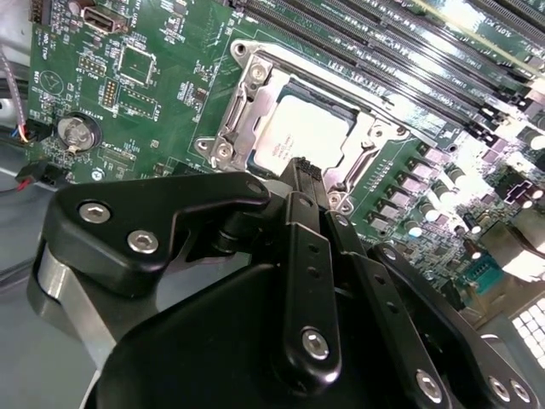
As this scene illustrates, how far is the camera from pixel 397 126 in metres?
0.18

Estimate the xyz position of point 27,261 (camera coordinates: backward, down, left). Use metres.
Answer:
(-0.147, 0.026, 0.108)

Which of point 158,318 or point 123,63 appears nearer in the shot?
point 158,318

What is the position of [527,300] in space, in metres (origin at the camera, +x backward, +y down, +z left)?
(-0.200, 0.059, -0.153)

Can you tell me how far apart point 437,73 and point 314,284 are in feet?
0.45

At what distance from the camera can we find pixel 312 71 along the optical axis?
16.5 centimetres

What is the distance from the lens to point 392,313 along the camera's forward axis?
0.08 m

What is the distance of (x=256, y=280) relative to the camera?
83 mm

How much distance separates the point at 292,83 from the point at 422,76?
0.209 ft

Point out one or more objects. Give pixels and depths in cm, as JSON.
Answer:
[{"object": "cpu cover", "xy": [247, 106], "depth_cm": 17.3}, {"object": "green motherboard", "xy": [163, 77], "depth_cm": 17.3}, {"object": "coin battery", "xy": [76, 131], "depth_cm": 18.5}]

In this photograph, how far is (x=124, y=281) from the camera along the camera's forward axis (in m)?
0.07

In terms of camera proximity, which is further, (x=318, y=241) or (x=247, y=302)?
(x=318, y=241)

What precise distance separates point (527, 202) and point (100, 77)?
0.24 meters

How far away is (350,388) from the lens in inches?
2.62

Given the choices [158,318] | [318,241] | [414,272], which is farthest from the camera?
[414,272]

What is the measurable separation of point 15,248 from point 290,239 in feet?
0.50

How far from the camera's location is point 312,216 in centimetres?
11.7

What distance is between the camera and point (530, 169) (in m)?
0.19
